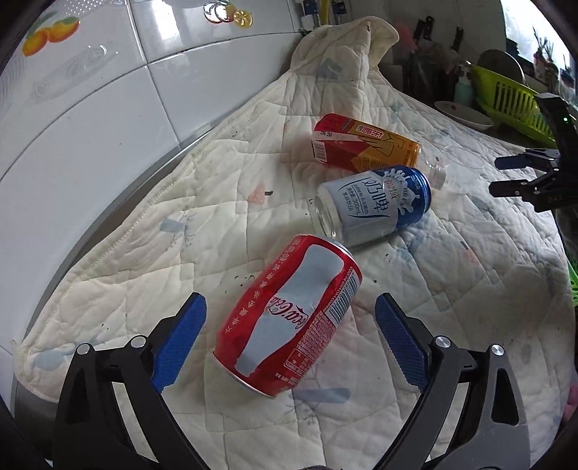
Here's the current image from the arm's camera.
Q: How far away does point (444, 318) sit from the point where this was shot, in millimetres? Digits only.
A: 148
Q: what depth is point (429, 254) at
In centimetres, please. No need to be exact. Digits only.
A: 19
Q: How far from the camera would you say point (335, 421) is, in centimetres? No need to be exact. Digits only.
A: 12
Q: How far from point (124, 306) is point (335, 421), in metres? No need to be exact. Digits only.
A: 0.21
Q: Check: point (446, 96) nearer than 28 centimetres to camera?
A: no
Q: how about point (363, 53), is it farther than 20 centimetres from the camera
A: yes
